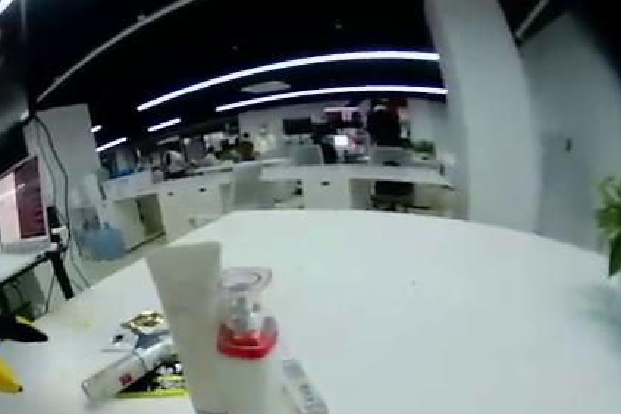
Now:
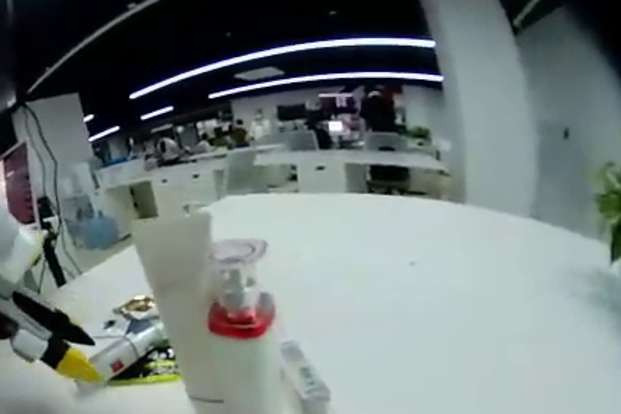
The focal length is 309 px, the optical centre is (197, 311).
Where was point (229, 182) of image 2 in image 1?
[236, 196]
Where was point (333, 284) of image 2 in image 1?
[335, 303]
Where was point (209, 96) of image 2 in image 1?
[216, 109]
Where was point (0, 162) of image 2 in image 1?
[11, 173]
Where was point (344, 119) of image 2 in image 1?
[349, 133]
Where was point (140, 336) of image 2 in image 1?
[148, 351]
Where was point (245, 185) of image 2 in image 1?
[252, 199]
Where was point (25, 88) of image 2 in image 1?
[35, 98]
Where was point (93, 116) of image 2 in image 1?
[101, 127]
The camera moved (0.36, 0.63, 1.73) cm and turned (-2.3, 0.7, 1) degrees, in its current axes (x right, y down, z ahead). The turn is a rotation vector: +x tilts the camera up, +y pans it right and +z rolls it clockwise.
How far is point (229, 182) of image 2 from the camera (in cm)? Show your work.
In image 1: (236, 196)
Lens distortion: too large to triangulate
Estimated depth ≈ 186.8 cm
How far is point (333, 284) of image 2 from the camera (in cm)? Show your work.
In image 1: (335, 303)
Lens distortion: too large to triangulate
Estimated depth ≈ 43.6 cm
